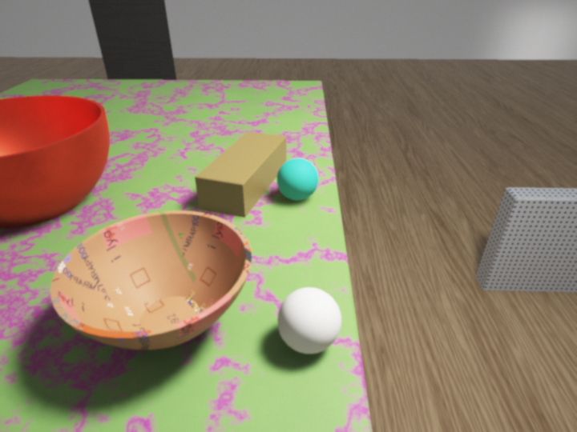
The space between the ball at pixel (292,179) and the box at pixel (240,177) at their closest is 1.5 centimetres.
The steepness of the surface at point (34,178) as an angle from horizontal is 81 degrees.
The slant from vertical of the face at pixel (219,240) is 28 degrees.
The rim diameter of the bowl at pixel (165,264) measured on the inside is 11.1 centimetres.
